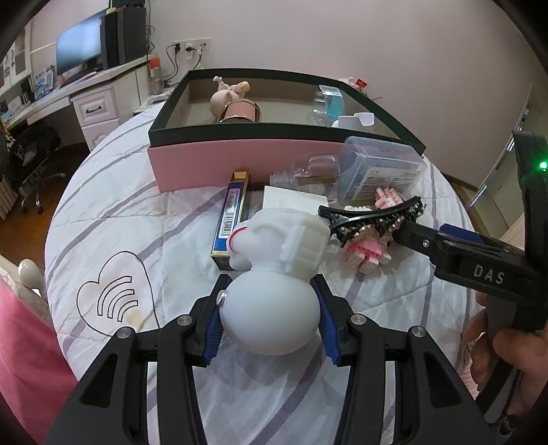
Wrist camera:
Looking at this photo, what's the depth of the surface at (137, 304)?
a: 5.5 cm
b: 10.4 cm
b

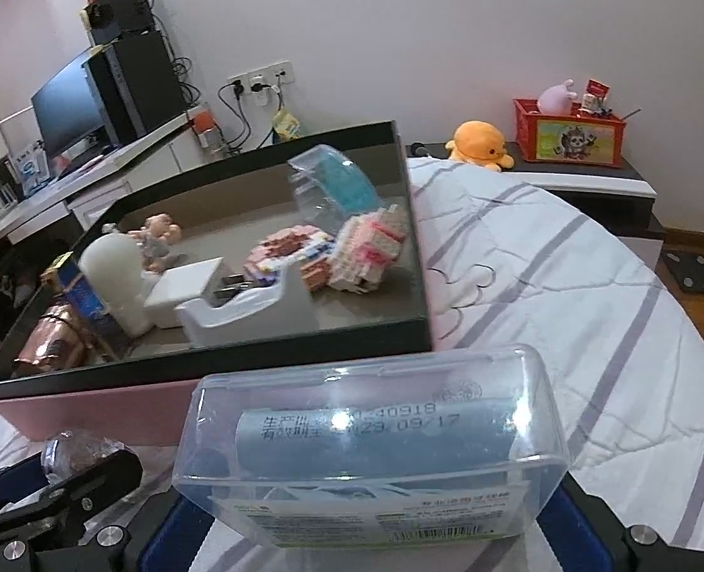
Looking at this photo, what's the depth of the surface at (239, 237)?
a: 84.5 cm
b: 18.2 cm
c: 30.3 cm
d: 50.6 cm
c

